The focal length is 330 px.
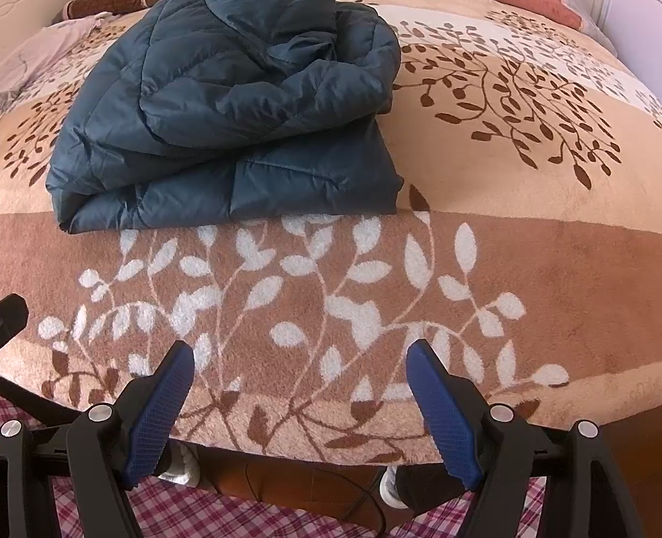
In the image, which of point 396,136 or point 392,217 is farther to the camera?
point 396,136

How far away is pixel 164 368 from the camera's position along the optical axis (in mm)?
89

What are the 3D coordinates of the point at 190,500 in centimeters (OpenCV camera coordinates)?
(-15.3, 27.0, 29.2)

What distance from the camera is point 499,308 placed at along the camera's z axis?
0.676ft

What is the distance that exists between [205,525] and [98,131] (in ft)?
1.31

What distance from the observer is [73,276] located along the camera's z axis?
0.711ft

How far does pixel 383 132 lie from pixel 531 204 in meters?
0.15

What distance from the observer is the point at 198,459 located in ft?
1.81

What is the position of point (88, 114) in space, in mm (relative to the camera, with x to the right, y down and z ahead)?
(-158, -103, 160)

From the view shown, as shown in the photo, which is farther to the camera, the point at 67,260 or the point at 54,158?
the point at 67,260

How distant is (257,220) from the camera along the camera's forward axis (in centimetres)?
23.7

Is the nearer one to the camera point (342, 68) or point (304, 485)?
point (342, 68)

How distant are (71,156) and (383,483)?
648 millimetres

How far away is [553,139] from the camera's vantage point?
294 millimetres

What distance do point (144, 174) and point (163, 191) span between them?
0.063 feet

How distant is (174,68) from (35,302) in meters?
0.23

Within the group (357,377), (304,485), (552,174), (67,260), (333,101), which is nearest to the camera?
(333,101)

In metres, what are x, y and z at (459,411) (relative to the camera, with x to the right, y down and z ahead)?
(0.035, 0.037, 0.078)

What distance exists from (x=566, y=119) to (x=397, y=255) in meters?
0.33

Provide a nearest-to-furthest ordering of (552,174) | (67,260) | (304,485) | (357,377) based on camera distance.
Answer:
(357,377)
(67,260)
(552,174)
(304,485)

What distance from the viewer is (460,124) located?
0.978ft

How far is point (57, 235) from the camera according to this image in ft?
0.77

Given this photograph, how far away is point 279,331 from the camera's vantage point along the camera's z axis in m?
0.20
